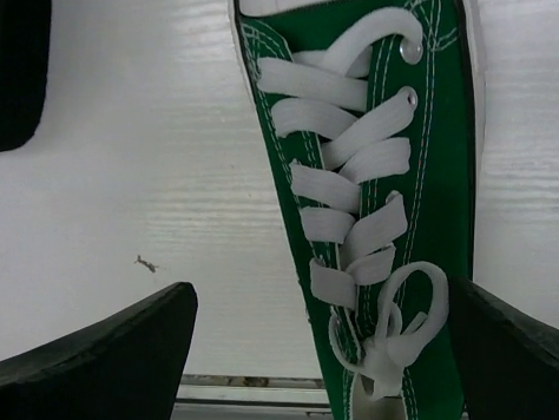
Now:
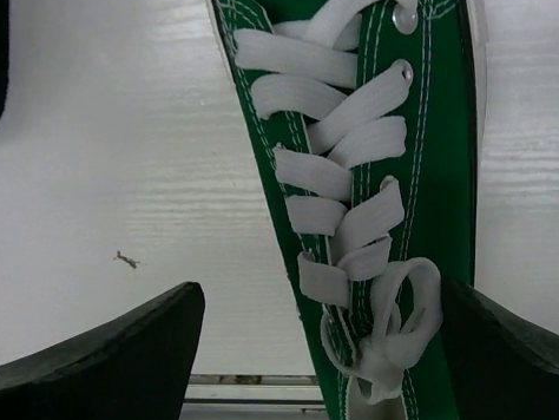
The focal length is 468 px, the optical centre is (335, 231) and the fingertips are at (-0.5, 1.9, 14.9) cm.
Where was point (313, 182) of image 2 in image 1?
[325, 195]
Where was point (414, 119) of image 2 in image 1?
[418, 140]
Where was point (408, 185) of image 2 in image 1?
[411, 200]
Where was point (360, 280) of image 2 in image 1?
[366, 284]
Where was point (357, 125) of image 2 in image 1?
[366, 145]
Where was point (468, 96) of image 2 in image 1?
[468, 120]
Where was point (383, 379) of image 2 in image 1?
[385, 376]
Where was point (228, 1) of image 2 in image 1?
[252, 32]
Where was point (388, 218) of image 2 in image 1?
[392, 229]
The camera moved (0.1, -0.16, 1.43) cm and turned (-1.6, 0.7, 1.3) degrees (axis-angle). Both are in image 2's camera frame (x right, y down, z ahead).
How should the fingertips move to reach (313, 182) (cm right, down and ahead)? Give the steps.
Same point in image 1: (325, 195)
Lens distortion: small
Corrected for the turn = (325, 195) rotated by (1.6, -0.7, -1.3) degrees = (318, 182)
Disparity in x = 318 - 313 = 5 px, too small to triangulate
Estimated depth ~ 13.2 cm
Right of the camera = (x - centre x) * depth / focal length = (313 - 335) * 13.2 / 468 = -0.6 cm
Down from the camera = (y - centre y) * depth / focal length = (182 - 231) * 13.2 / 468 = -1.4 cm
Offset = (right, down, depth) - fingertips = (-0.6, -1.4, 13.2) - (-0.5, 1.9, 14.9) = (-0.1, -3.3, -1.7) cm
Is that point where the fingertips would close? no
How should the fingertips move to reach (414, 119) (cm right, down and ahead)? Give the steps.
Same point in image 1: (418, 140)
Lens distortion: small
Corrected for the turn = (418, 140) rotated by (1.6, -0.7, -1.3) degrees = (410, 125)
Disparity in y = 125 - 119 = 6 px, too small to triangulate
Estimated depth ~ 14.7 cm
Right of the camera = (x - centre x) * depth / focal length = (414 - 335) * 14.7 / 468 = 2.5 cm
Down from the camera = (y - centre y) * depth / focal length = (119 - 231) * 14.7 / 468 = -3.5 cm
Offset = (right, down, depth) - fingertips = (2.5, -3.5, 14.7) - (-0.5, 1.9, 14.9) = (3.0, -5.4, -0.2) cm
Is that point where the fingertips would close? no
